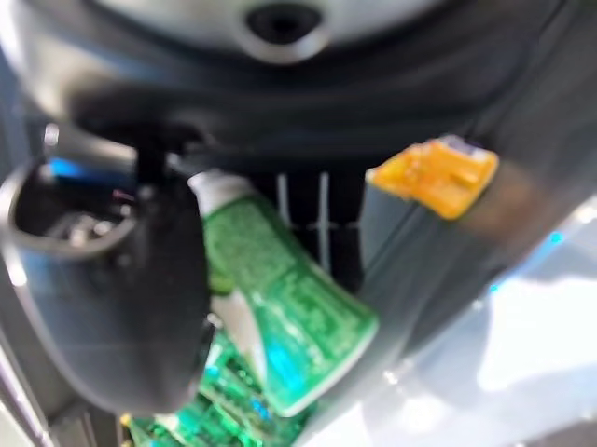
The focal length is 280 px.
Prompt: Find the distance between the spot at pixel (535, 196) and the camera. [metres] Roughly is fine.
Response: 0.13 metres

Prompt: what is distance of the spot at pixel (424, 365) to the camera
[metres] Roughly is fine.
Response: 0.14 metres

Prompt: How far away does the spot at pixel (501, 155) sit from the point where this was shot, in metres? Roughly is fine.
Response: 0.16 metres

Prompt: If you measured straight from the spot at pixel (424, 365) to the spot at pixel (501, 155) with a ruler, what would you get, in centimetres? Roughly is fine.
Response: 12 centimetres

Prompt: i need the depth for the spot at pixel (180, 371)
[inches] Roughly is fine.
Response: 3 inches

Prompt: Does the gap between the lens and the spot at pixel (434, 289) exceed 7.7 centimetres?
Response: yes

